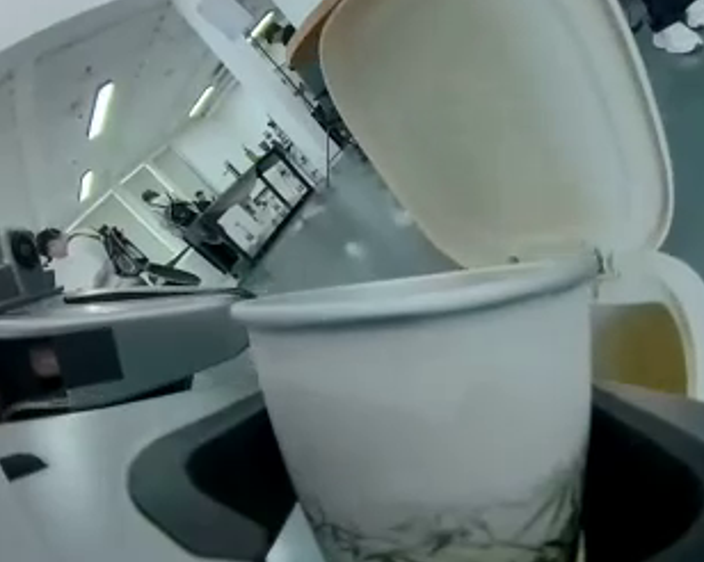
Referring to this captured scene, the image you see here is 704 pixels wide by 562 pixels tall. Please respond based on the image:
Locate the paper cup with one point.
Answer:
(433,483)

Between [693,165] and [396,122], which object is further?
[693,165]

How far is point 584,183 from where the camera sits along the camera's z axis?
0.570ft

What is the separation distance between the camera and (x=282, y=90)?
3.015 metres

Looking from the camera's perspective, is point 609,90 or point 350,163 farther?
point 350,163

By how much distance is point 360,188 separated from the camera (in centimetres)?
222.8

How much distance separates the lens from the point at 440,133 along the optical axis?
20.9 cm

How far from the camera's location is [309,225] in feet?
8.014

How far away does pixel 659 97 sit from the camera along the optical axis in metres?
0.710

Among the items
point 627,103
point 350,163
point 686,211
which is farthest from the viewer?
point 350,163

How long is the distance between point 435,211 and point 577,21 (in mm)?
170

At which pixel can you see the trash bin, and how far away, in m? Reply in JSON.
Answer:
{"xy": [689, 334], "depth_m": 0.133}

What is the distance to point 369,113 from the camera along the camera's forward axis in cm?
21.9

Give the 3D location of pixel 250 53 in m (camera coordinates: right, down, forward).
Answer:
(-1.034, -2.028, 2.803)

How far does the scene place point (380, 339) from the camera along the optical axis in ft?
0.198

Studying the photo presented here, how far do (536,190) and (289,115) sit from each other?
3296 mm

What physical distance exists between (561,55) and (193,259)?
5.626 metres

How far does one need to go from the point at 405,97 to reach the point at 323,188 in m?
2.851

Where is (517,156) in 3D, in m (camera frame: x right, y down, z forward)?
(0.103, -0.077, 0.190)
